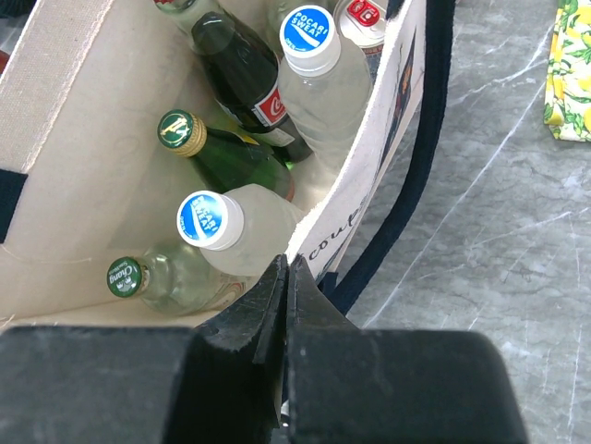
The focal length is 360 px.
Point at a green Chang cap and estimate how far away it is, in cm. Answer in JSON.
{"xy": [124, 275], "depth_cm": 24.0}
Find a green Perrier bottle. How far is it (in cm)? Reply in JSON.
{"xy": [231, 161], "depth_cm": 27.1}
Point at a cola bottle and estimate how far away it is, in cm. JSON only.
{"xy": [241, 65], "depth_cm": 23.0}
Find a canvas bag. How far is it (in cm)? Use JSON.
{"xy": [97, 68], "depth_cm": 20.0}
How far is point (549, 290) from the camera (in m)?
0.330
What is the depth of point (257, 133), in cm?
30.5
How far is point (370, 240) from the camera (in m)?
0.372
